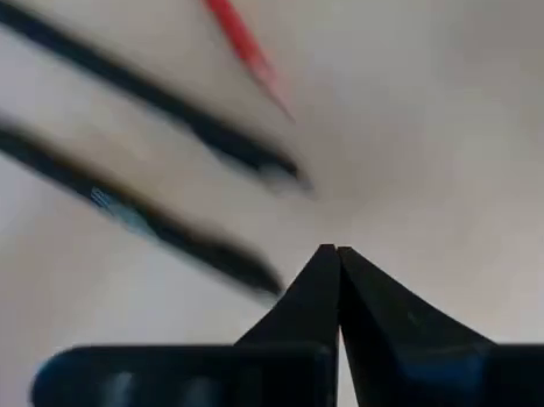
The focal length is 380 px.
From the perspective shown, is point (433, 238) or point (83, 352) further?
point (433, 238)

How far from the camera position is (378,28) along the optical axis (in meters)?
0.131

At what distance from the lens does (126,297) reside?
0.530ft

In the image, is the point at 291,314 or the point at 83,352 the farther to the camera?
the point at 291,314

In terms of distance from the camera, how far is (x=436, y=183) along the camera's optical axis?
0.142 meters

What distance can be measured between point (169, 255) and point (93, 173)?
4.3 centimetres

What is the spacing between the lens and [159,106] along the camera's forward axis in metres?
0.142

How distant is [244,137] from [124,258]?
70mm

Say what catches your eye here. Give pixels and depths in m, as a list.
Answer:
- red pencil (241, 42): 0.135 m

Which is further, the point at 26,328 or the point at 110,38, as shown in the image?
the point at 26,328

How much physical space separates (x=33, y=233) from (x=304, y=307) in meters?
0.135

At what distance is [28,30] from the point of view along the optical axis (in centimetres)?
13.9

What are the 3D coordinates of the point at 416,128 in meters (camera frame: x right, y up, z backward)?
(0.054, 0.028, -0.138)

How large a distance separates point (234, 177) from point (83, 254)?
0.071m

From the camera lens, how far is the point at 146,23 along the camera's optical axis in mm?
136

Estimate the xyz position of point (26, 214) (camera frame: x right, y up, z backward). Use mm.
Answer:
(-98, -4, -156)

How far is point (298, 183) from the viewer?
145 millimetres

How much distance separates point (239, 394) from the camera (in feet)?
0.119
